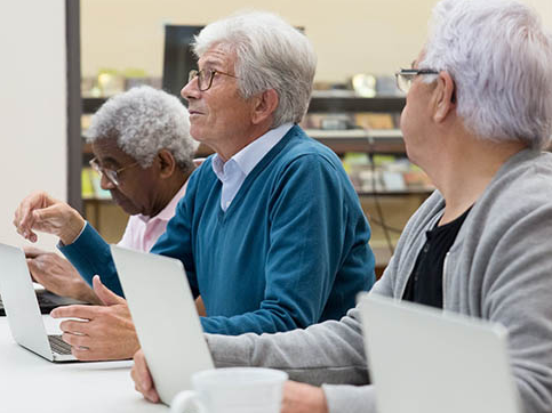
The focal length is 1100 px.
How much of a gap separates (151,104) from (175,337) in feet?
5.55

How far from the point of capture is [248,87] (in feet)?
7.74

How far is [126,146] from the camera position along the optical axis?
3000mm

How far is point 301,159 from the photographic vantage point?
2167mm

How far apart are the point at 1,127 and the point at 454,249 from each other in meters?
3.42

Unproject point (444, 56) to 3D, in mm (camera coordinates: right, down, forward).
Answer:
(237, -212, 1557)

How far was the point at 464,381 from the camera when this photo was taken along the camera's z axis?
849mm

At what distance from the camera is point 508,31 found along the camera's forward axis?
149cm

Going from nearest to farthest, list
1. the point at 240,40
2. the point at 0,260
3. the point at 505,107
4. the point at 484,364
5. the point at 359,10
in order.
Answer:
the point at 484,364 → the point at 505,107 → the point at 0,260 → the point at 240,40 → the point at 359,10

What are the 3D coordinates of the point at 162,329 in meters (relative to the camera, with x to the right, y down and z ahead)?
(-0.15, 0.16, 1.46)

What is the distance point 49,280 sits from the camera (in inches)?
104

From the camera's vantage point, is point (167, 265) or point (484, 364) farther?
point (167, 265)

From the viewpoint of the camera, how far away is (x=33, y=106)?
4.62 metres

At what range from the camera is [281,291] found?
77.5 inches

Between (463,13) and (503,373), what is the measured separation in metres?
0.83

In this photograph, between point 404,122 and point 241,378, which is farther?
point 404,122

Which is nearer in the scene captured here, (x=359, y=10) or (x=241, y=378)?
(x=241, y=378)

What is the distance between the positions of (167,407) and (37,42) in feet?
10.9

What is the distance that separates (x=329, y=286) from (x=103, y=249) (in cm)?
84

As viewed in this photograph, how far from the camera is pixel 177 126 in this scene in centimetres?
303

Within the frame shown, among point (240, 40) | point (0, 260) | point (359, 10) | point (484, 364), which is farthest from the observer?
point (359, 10)

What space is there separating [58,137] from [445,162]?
10.8 feet

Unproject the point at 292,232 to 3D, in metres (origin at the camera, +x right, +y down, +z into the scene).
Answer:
(0.03, 0.05, 2.04)
